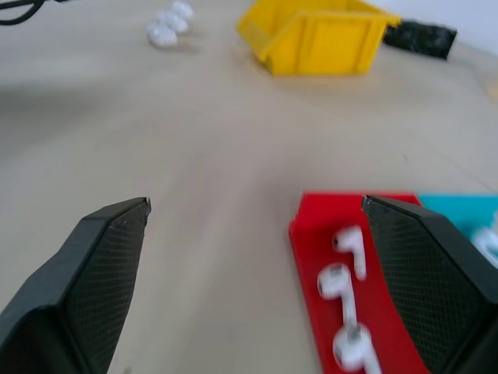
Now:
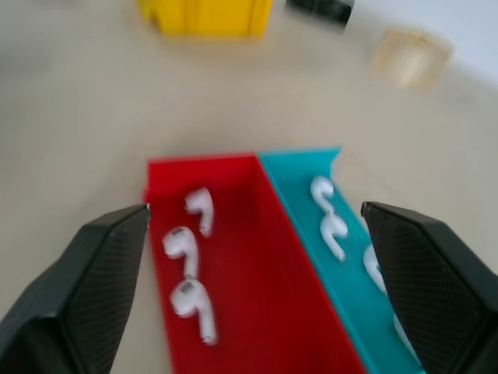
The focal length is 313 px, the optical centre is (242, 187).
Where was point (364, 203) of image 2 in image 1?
on the gripper
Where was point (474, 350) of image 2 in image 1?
on the gripper
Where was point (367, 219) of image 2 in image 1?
on the gripper
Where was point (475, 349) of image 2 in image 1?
on the gripper
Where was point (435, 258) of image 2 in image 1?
on the gripper
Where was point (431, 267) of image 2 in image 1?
on the gripper
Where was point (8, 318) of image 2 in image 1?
on the gripper
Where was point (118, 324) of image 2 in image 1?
on the gripper
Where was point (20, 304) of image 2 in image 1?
on the gripper
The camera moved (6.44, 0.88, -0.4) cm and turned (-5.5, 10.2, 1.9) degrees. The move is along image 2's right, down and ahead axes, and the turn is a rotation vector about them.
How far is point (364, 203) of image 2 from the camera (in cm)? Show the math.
In image 1: it moves with the camera, so can't triangulate
Depth by eye ≈ 10.6 cm
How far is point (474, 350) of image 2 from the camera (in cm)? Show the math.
In image 1: it moves with the camera, so can't triangulate
Depth by eye ≈ 5.9 cm
